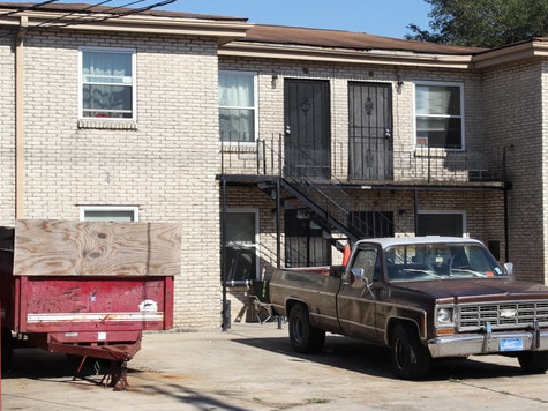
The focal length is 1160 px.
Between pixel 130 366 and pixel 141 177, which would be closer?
pixel 130 366

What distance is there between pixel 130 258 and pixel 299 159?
33.7ft

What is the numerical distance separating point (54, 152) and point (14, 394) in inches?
314

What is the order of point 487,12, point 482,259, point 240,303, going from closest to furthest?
point 482,259 < point 240,303 < point 487,12

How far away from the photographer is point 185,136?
2099cm

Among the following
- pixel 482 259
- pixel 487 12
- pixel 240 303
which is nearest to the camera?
pixel 482 259

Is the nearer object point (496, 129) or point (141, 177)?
point (141, 177)

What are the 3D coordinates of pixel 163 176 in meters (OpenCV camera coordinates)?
(-1.99, -0.53, 20.86)

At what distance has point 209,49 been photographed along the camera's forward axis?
2113 cm

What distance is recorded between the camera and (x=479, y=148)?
25.0 m

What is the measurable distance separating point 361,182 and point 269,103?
244 centimetres

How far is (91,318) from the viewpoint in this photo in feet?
44.2

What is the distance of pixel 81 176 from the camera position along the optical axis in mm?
20383

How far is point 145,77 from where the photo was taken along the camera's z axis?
20.7 m

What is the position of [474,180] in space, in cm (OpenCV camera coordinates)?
(428, -53, 2449)

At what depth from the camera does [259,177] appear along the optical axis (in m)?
21.7

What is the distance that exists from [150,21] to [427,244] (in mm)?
7604

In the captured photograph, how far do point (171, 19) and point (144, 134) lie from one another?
2.10 metres

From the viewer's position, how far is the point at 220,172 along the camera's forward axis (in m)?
21.9

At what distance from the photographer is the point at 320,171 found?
2358cm

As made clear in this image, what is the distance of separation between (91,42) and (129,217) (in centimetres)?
317

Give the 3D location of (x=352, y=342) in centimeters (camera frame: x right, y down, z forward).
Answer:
(126, 219, 1856)

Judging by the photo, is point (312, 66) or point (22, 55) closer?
point (22, 55)
